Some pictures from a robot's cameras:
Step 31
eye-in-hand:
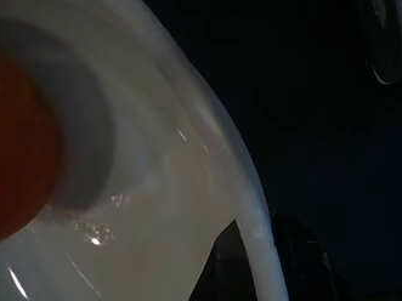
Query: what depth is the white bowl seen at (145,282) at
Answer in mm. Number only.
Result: 136
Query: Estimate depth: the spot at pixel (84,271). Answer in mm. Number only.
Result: 149
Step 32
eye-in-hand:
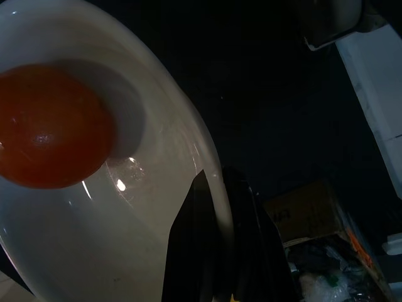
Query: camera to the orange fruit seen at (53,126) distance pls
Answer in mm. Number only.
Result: 102
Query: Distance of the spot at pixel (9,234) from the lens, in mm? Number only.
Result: 149
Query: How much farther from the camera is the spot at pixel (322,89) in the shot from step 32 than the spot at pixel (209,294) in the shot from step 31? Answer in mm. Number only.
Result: 278
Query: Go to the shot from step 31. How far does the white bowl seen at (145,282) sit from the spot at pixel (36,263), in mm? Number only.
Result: 41
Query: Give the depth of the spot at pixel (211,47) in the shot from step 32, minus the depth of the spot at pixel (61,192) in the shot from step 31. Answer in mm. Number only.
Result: 226
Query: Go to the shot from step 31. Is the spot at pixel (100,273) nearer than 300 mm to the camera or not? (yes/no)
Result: Yes.
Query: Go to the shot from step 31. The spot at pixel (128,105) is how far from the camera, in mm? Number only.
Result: 121
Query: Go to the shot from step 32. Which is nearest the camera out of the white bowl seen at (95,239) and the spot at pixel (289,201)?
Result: white bowl seen at (95,239)
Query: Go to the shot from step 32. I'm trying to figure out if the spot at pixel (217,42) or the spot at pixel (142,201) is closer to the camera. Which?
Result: spot at pixel (142,201)
